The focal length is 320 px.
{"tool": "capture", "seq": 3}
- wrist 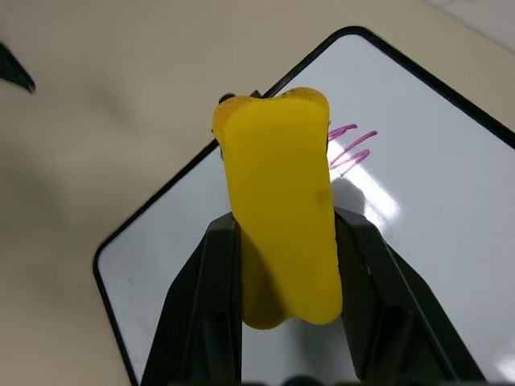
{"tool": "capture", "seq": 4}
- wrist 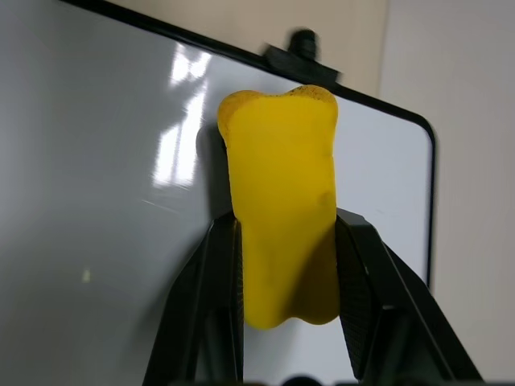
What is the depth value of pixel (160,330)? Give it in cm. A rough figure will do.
Looking through the camera, pixel (160,330) is about 6 cm away.

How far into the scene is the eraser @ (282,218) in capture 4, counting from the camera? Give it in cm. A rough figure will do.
The eraser @ (282,218) in capture 4 has a depth from the camera of 9 cm.

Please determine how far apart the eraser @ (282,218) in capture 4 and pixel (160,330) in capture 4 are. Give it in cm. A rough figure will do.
distance from the eraser @ (282,218) in capture 4 to pixel (160,330) in capture 4 is roughly 4 cm

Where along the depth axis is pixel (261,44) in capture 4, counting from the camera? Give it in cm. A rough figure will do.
Pixel (261,44) in capture 4 has a depth from the camera of 11 cm.

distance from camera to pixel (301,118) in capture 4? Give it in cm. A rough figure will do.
The z-distance from the camera to pixel (301,118) in capture 4 is 9 cm.

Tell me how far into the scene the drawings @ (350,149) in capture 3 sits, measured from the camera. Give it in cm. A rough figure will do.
The distance from the camera to the drawings @ (350,149) in capture 3 is 14 cm.

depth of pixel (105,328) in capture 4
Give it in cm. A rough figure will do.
The picture puts pixel (105,328) in capture 4 at a depth of 9 cm.

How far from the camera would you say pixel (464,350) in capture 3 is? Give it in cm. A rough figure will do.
Pixel (464,350) in capture 3 is at a depth of 6 cm.

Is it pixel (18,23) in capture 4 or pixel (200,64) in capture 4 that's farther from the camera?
Between pixel (18,23) in capture 4 and pixel (200,64) in capture 4, the greater distance from the camera belongs to pixel (200,64) in capture 4.

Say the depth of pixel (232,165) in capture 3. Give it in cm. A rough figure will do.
Pixel (232,165) in capture 3 lies at roughly 9 cm from the camera.

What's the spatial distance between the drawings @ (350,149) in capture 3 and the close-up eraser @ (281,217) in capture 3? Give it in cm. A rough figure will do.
The distance separating the drawings @ (350,149) in capture 3 and the close-up eraser @ (281,217) in capture 3 is roughly 8 cm.

